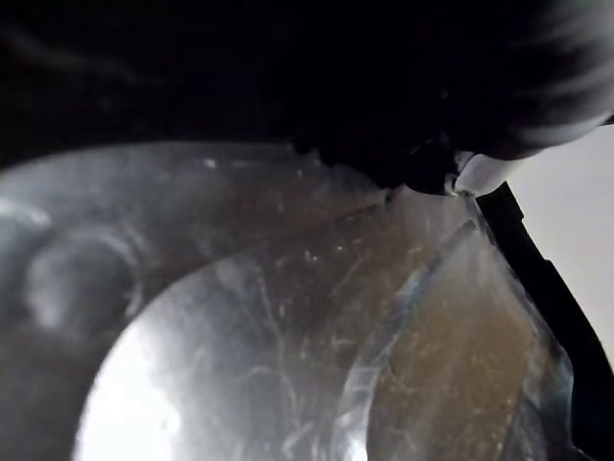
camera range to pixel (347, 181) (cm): 9.3
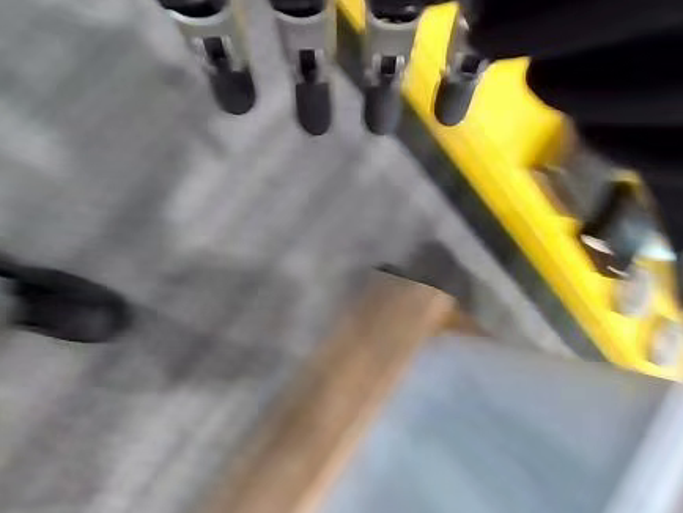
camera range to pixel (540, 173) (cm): 56.7
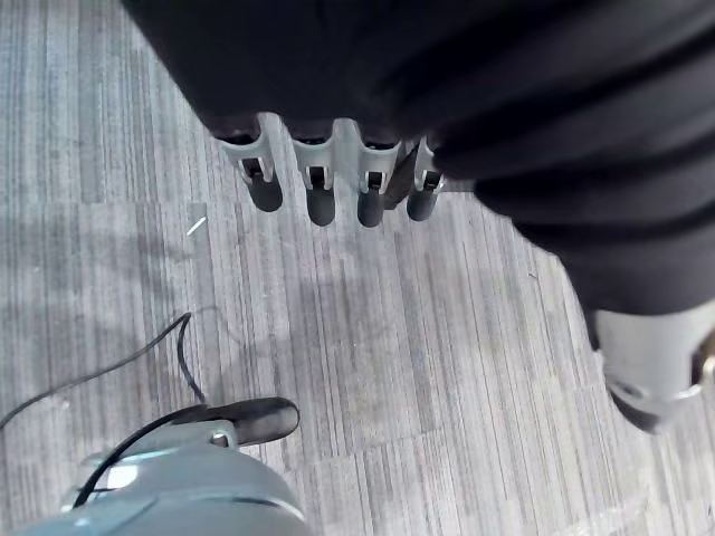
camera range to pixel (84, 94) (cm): 58.2
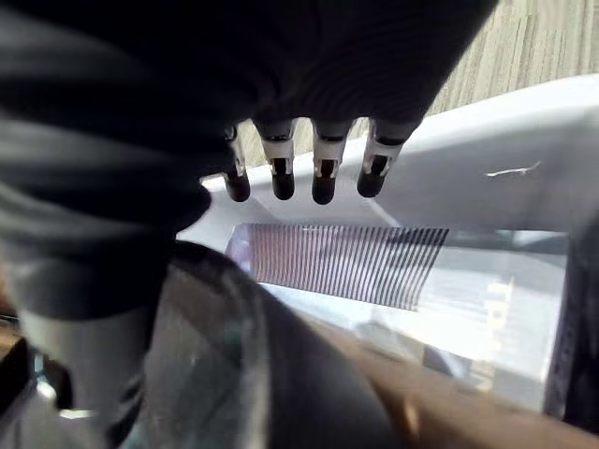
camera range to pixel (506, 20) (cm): 67.9
